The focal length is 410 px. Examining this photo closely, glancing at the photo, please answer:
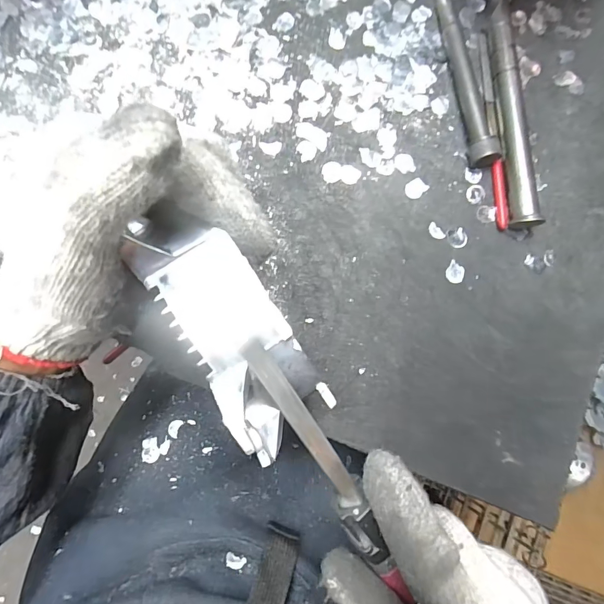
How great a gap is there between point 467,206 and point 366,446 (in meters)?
0.207

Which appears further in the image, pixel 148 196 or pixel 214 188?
pixel 214 188

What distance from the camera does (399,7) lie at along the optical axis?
35.1 cm

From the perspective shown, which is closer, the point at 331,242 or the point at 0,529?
the point at 0,529

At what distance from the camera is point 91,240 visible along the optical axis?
14.0 centimetres

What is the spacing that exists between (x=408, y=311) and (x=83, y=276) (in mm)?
234

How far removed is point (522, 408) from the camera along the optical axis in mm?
320

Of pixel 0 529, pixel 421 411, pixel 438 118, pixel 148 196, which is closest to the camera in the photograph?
pixel 148 196

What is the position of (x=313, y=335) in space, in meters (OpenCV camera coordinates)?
(0.009, 0.025, 0.306)

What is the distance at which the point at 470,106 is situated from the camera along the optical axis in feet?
1.089

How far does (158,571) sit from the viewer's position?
1.017 feet

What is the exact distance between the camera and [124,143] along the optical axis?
0.127 metres

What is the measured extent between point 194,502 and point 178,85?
319 millimetres

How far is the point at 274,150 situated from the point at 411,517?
266 mm

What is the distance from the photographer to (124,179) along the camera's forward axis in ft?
0.424

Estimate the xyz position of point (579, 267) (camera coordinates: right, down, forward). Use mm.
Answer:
(231, -29, 340)

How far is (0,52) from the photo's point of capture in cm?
30.9

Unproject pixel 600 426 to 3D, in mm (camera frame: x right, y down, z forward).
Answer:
(716, 298, 981)

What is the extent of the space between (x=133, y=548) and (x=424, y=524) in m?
0.224

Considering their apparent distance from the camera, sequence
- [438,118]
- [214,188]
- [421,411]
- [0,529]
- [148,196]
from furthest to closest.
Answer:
[438,118] > [421,411] > [0,529] > [214,188] > [148,196]

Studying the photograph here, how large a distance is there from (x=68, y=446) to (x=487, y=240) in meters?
0.336

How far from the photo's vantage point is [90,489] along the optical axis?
0.346 metres
